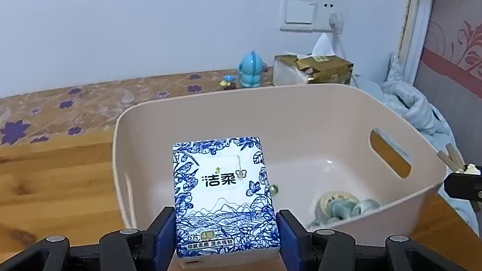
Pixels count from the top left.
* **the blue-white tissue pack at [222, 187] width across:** 4.3 centimeters
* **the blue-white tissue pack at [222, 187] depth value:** 15.0 centimeters
